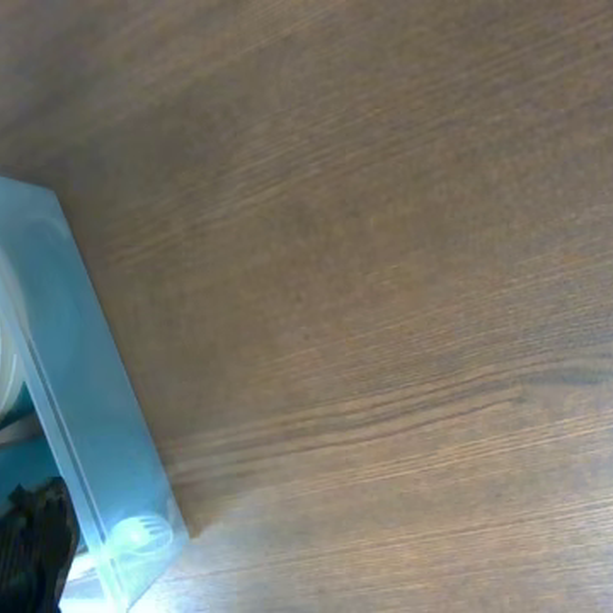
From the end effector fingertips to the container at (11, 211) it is 35.8 centimeters.
